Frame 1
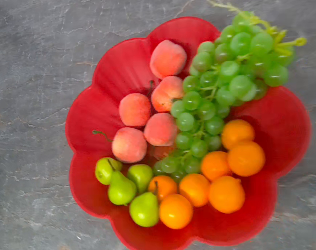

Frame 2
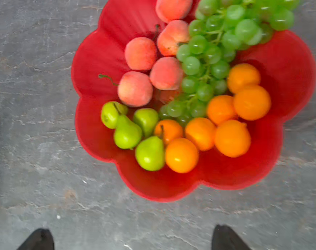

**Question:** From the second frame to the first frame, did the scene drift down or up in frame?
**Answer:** down

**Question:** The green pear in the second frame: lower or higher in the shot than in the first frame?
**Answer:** higher

